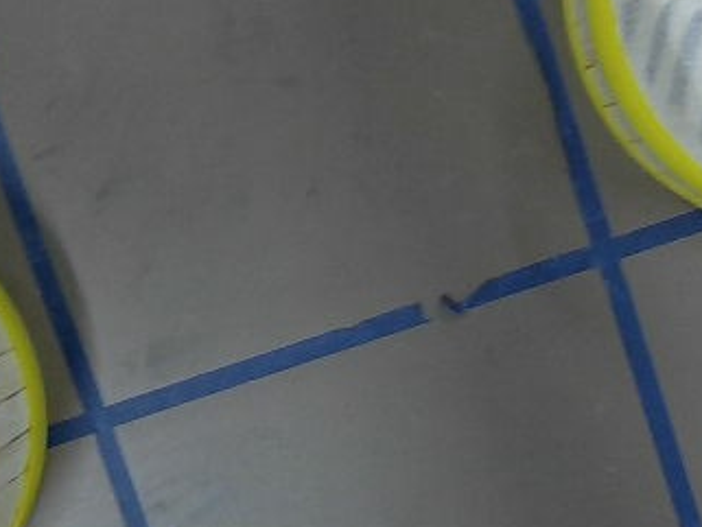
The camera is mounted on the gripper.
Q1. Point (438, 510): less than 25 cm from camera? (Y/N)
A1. N

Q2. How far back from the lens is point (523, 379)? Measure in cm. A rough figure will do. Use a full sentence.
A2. The image puts point (523, 379) at a depth of 45 cm.

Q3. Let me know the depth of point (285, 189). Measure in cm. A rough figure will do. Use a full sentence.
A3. In camera coordinates, point (285, 189) has a depth of 44 cm.

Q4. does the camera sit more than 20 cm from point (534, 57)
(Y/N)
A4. Y

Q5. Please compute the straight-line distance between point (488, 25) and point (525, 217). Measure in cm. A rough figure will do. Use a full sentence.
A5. The vector from point (488, 25) to point (525, 217) has a length of 8 cm.

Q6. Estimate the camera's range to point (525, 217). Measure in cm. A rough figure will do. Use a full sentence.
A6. The distance from the camera to point (525, 217) comes out to 44 cm.

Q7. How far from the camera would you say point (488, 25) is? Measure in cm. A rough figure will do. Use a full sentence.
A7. The distance from the camera to point (488, 25) comes out to 43 cm.

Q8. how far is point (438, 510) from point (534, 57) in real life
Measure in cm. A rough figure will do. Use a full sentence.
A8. The real-world distance between point (534, 57) and point (438, 510) is approximately 21 cm.

